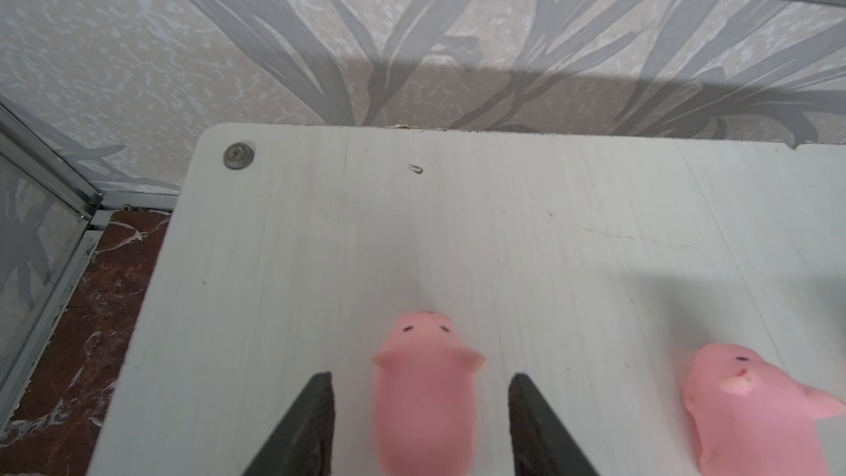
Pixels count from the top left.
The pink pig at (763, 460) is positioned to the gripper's right.
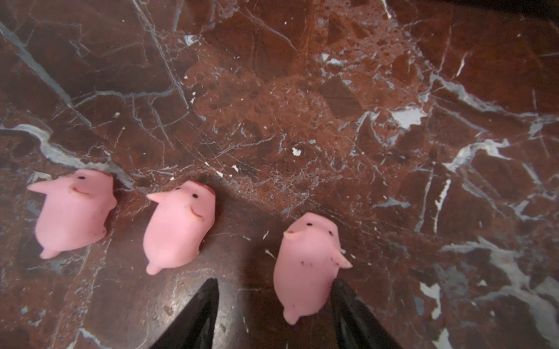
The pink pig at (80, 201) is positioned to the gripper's left.
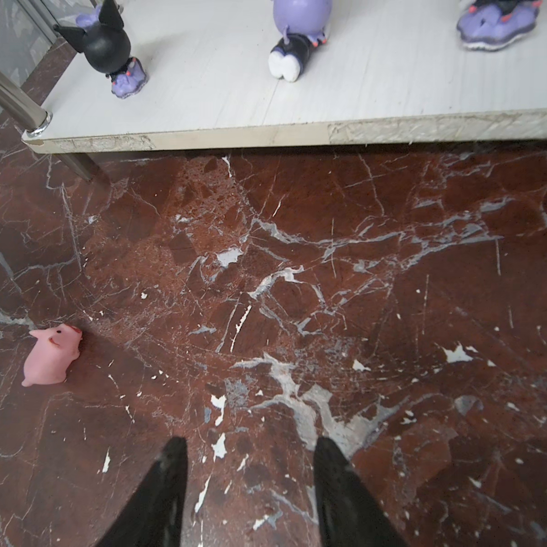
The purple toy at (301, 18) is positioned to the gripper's right.
